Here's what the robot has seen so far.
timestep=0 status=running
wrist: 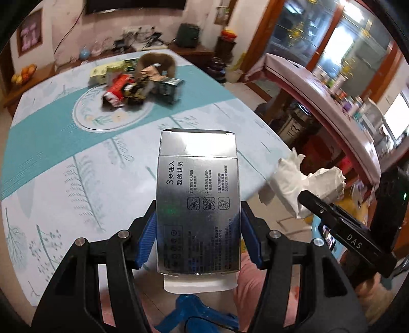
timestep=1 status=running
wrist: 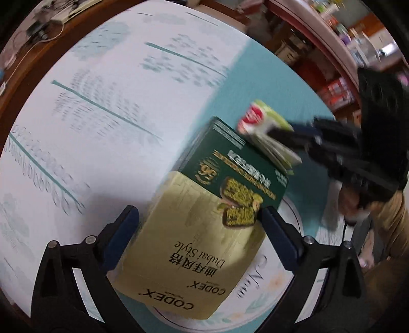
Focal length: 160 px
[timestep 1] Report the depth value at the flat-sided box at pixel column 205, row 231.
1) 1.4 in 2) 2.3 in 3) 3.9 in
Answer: 3)
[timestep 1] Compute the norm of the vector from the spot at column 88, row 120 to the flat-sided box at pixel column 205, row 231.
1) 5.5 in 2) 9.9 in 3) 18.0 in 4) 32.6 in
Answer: 1)
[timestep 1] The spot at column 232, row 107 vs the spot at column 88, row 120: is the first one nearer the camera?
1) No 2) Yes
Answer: 1)
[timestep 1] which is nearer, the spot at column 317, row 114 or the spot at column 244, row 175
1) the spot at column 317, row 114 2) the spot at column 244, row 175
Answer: 2)
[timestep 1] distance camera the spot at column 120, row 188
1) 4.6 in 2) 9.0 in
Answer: 1)
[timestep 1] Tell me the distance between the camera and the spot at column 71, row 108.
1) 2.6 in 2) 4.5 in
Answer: 2)
